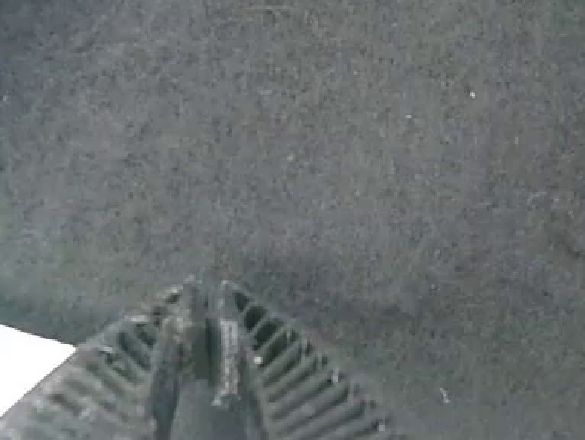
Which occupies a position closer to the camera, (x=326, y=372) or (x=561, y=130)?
(x=326, y=372)

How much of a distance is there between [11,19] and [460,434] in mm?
127

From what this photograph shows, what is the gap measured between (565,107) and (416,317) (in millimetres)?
57

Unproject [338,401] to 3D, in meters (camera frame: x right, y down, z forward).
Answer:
(0.007, 0.027, 0.103)

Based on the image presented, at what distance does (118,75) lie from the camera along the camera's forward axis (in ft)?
0.46

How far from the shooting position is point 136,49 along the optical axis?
142 mm

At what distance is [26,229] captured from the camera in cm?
13.7

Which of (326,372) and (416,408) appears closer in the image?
(326,372)

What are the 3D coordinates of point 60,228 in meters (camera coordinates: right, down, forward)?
(-0.047, 0.002, 0.138)

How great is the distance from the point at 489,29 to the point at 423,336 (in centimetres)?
6.8

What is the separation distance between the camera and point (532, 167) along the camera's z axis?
0.15 meters

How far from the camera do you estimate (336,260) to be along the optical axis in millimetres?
146

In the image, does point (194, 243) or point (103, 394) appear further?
point (194, 243)

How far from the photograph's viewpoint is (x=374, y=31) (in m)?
0.15

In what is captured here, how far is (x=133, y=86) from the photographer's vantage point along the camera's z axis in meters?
0.14

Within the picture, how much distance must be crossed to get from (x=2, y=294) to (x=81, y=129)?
37 mm

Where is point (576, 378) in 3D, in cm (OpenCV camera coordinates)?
(6.0, 3.4, 15.3)

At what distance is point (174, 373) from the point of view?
113mm

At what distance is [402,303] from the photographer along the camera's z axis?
0.486ft

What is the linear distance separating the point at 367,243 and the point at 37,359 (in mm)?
70

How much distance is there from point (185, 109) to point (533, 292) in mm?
84
